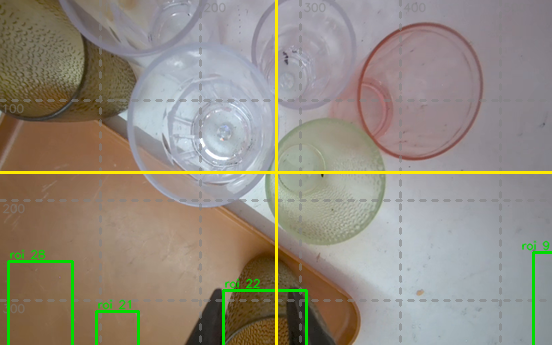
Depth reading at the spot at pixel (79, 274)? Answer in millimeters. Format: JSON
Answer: {"estimate_mm": 205}
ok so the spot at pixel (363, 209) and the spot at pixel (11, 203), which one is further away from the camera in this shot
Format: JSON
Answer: {"estimate": "spot at pixel (11, 203)"}
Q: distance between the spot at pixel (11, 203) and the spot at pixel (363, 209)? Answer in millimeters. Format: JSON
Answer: {"estimate_mm": 314}
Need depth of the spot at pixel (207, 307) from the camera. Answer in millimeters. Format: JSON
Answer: {"estimate_mm": 80}
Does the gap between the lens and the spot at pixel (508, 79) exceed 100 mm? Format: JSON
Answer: {"estimate": true}
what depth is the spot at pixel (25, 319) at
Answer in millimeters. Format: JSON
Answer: {"estimate_mm": 204}
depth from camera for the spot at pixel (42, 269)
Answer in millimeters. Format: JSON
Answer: {"estimate_mm": 201}
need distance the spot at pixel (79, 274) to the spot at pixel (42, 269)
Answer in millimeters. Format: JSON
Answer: {"estimate_mm": 38}
